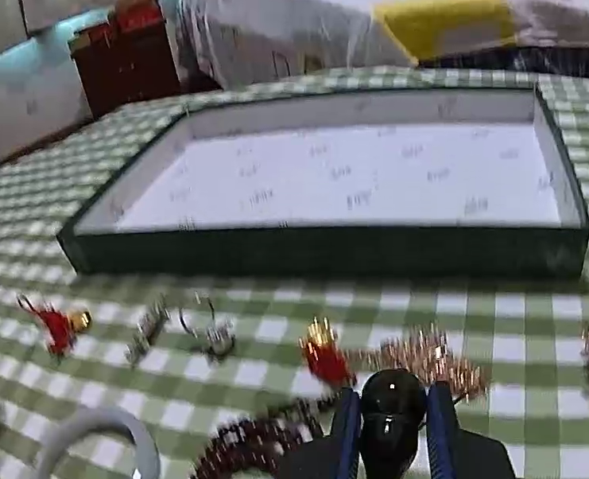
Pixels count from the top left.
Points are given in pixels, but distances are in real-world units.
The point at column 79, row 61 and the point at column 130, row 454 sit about 219.4 centimeters from each other.
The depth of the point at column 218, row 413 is 20.6 centimeters.
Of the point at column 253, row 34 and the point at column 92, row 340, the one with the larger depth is the point at column 253, row 34.
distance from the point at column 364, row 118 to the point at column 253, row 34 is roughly 79.9 centimeters
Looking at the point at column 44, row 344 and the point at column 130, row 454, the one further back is the point at column 44, row 344.
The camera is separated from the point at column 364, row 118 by 41.6 centimeters.
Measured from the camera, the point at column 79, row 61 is 196.8 centimeters away.
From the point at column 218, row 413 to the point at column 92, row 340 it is 10.7 centimeters.
